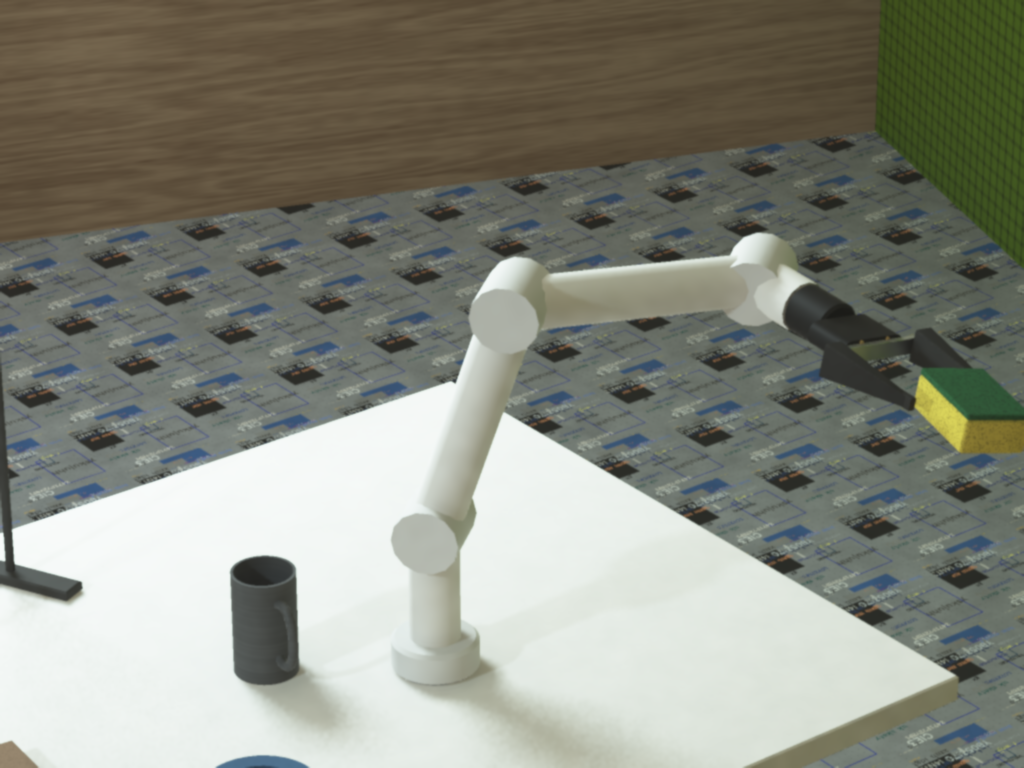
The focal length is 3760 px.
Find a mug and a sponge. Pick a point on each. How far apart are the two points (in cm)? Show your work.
Mug: pixel (264, 619), depth ≈ 373.2 cm
Sponge: pixel (971, 410), depth ≈ 345.9 cm
Gap across the image ≈ 70.1 cm
Depth gap = 373.2 - 345.9 = 27.3 cm
Distance = √(gap across the image² + depth gap²) = √(70.1² + 27.3²) = 75.2 cm
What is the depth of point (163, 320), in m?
6.743
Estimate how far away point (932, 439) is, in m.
6.317
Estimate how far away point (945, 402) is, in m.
3.489
